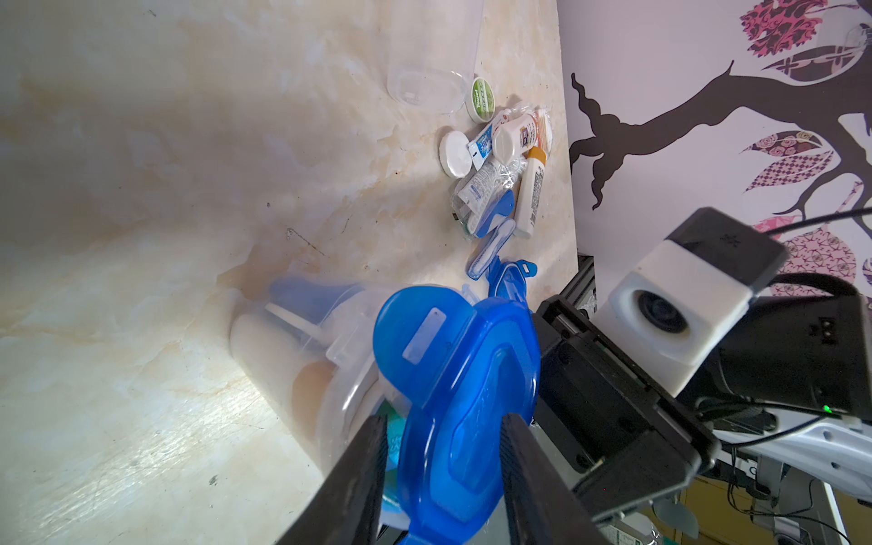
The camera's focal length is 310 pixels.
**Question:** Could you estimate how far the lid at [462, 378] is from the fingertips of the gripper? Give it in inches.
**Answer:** 0.7

